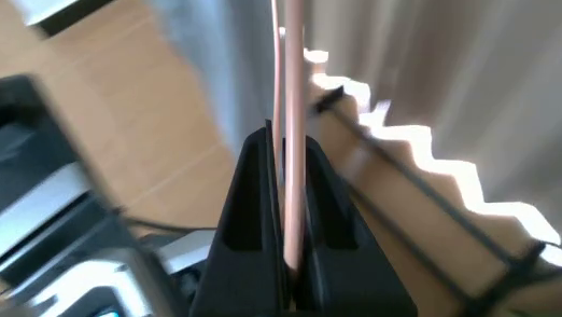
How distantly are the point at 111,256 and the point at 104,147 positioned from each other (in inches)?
41.01

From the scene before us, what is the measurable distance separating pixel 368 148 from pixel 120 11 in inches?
51.91

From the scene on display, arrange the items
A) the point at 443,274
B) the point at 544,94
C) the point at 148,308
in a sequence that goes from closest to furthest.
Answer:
the point at 148,308 → the point at 544,94 → the point at 443,274

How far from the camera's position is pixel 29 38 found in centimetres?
162.0

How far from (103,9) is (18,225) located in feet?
5.198

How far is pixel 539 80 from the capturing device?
2.317ft

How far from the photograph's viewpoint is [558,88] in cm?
71.5

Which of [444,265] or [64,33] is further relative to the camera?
[64,33]

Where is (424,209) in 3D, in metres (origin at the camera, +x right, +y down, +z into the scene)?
(0.412, 0.147, 1.040)

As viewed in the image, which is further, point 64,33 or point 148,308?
point 64,33

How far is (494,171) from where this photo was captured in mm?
1003

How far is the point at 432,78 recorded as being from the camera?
0.904 m

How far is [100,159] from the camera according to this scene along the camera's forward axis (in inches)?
49.34

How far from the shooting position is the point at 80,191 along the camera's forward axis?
15.22 inches

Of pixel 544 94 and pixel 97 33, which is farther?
pixel 97 33

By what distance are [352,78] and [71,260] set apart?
0.952 m

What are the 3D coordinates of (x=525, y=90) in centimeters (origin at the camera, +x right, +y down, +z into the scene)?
(49.2, -13.8, 73.6)

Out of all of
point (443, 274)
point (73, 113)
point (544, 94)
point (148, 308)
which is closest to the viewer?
point (148, 308)

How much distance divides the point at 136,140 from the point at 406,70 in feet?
3.096

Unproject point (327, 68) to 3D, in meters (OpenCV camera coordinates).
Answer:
(0.157, -0.306, 1.202)

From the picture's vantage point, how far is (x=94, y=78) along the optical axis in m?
1.438

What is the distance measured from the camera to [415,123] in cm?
108.0

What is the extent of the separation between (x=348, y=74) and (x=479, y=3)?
47.3cm
